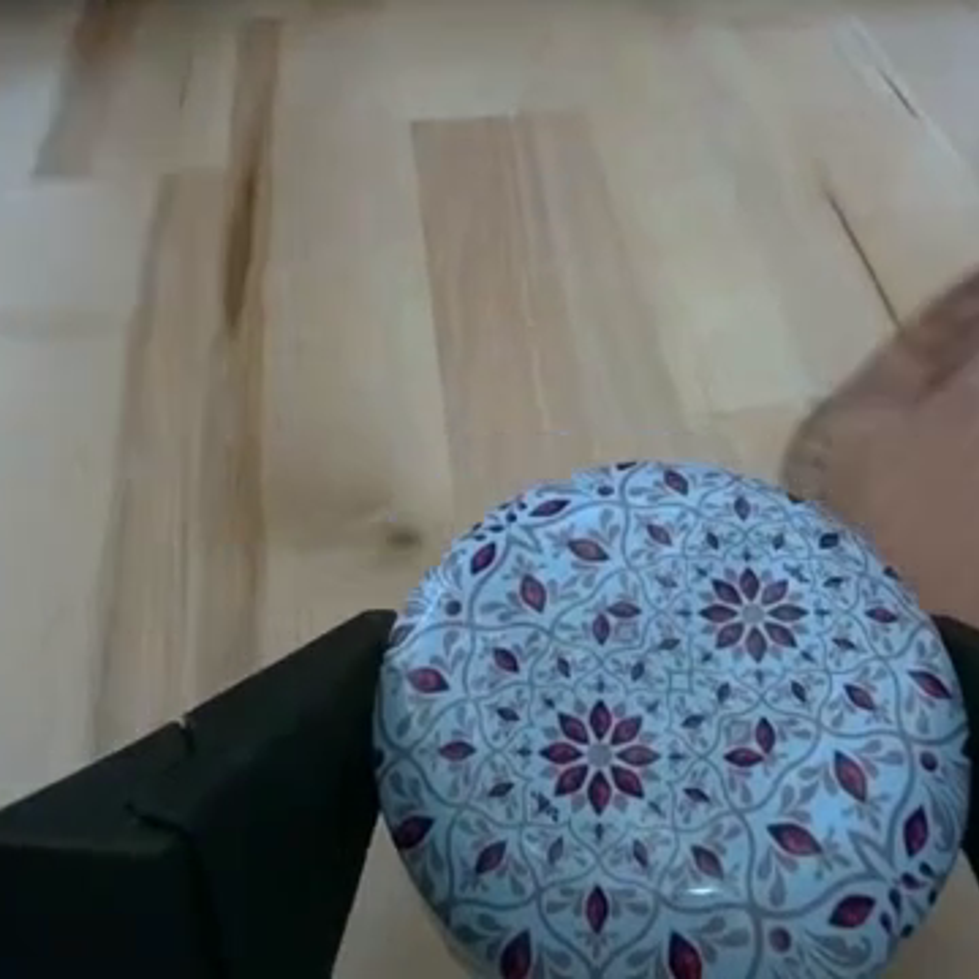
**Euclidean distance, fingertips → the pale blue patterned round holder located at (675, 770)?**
29 millimetres.

